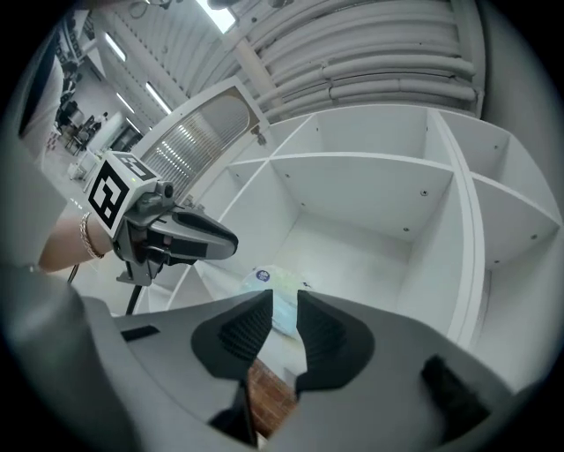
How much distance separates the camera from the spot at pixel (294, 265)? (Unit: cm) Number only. 41.6
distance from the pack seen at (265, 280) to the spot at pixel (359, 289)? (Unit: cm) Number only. 24.7
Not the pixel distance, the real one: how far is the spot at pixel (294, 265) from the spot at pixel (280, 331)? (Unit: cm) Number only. 26.3
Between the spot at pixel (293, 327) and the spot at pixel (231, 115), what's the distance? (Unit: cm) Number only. 73.2
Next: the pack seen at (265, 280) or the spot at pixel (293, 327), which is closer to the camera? spot at pixel (293, 327)
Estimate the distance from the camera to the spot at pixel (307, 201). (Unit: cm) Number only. 42.6
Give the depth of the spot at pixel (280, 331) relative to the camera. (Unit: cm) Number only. 15.7
